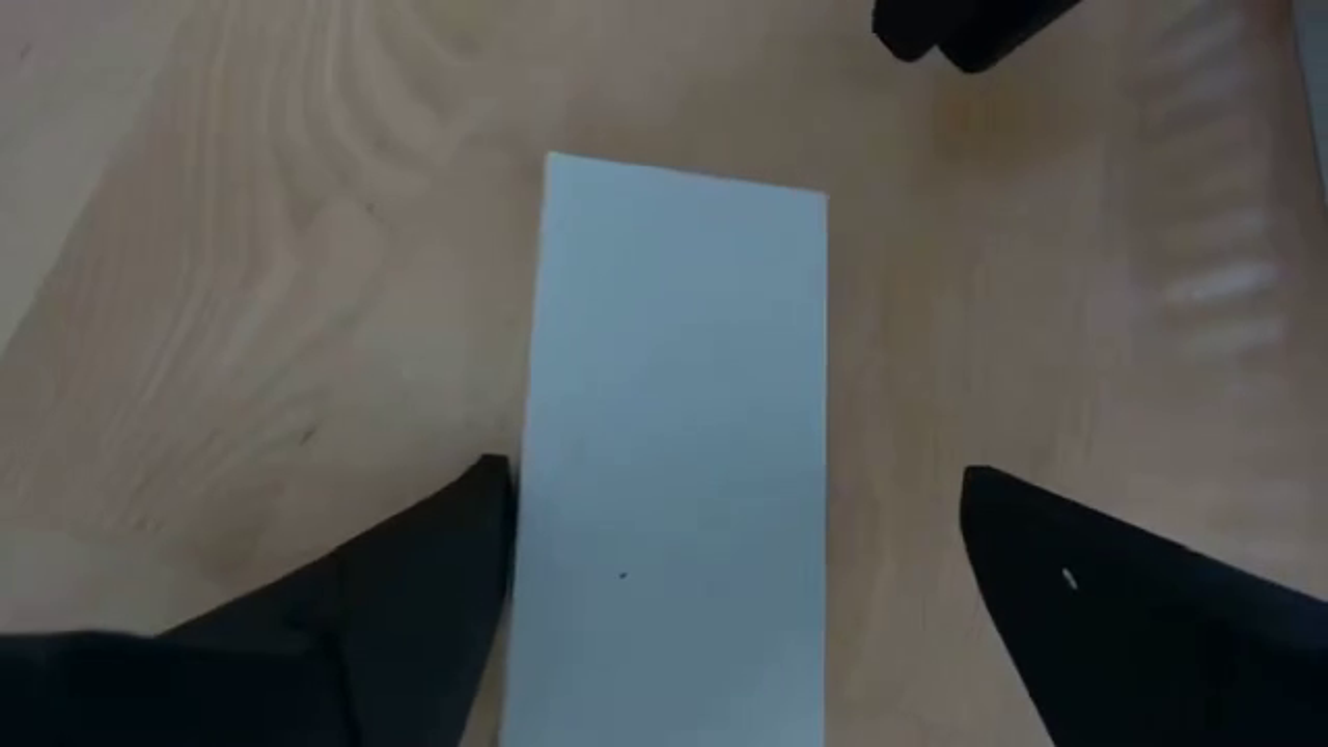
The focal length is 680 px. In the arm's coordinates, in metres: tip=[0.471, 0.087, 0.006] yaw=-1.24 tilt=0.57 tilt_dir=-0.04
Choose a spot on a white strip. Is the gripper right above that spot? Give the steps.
White strip: pixel (671, 540)
Going straight down, the gripper lands at: (728, 489)
Gap right in the picture: about -0.009 m
Gap up in the picture: about -0.008 m
Picture right, in the arm's axes = (cos(yaw), sin(yaw)) = (cos(-1.24), sin(-1.24)) = (0.325, -0.946)
Picture up, in the arm's axes = (-sin(yaw), cos(yaw)) = (0.946, 0.325)
Move = gap right * picture right + gap up * picture up = -0.009 * (0.325, -0.946) + (-0.008) * (0.946, 0.325) = (-0.010, 0.006) m
Goal = tip + move = (0.471, 0.087) + (-0.010, 0.006) = (0.461, 0.093) m
Length of the move = sqrt((-0.010)^2 + 0.006^2) = 0.012 m
Lined up (within 0.02 m)? 0.012 < 0.02, so yes
